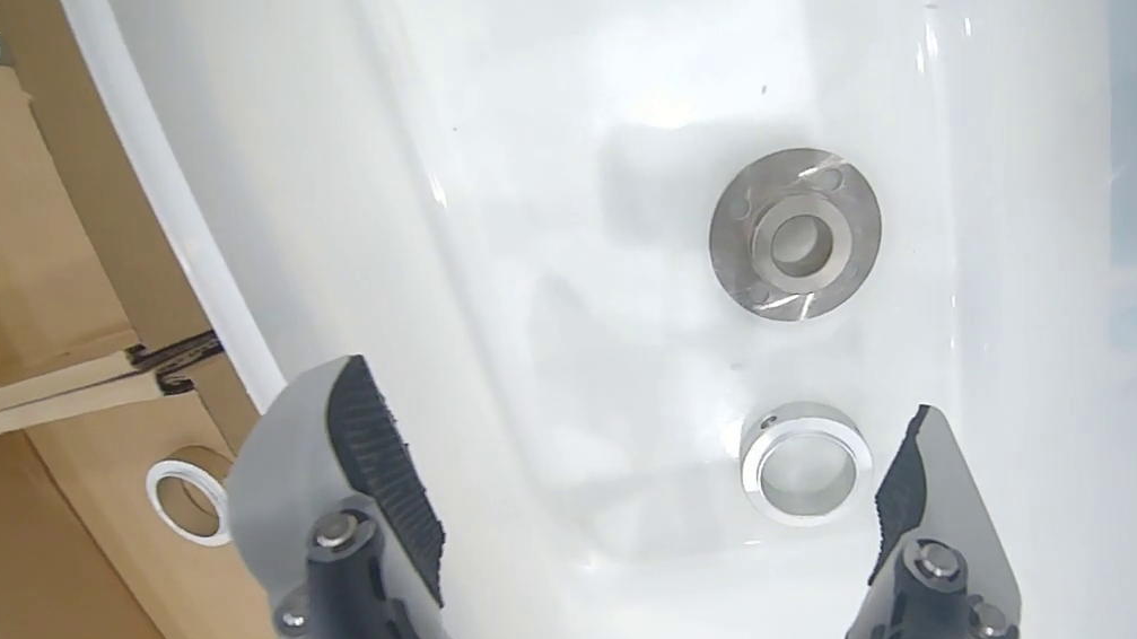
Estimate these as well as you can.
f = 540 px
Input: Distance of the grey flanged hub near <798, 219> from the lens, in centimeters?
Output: 16.4
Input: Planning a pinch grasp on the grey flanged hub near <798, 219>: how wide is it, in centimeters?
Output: 5.4
